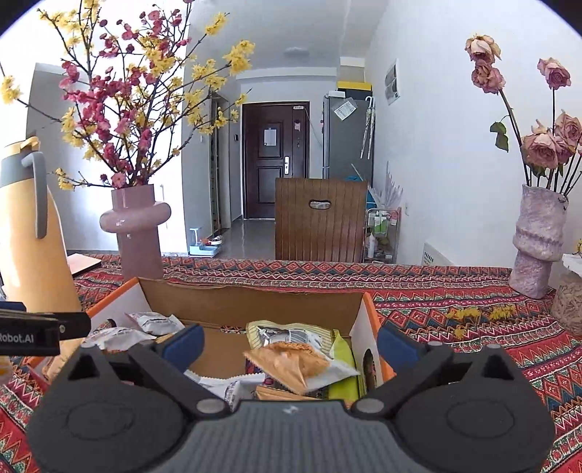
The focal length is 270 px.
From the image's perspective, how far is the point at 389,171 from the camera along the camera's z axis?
2146mm

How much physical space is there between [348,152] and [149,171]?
8.772 feet

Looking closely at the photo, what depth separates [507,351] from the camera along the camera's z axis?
0.28 m

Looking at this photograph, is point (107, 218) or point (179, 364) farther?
point (107, 218)

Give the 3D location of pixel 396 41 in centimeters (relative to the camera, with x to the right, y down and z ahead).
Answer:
(81.9, -173.2, 146.4)

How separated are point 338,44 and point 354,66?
0.42 m

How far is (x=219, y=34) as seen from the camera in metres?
2.33

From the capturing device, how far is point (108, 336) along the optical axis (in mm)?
227

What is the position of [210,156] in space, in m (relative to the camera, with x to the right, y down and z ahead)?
(-1.061, -1.386, 3.243)

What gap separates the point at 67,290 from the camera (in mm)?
327

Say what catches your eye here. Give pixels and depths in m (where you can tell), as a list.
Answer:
- tan packet [291,362]
- wooden chair [320,218]: 1.114 m

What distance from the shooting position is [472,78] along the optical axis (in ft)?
1.13

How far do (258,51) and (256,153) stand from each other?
5.929ft

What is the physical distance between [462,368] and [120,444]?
0.10 meters

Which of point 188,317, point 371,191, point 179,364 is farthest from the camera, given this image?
point 371,191

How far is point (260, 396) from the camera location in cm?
15.7

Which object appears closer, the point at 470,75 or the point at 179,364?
the point at 179,364

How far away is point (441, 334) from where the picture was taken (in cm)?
33.8
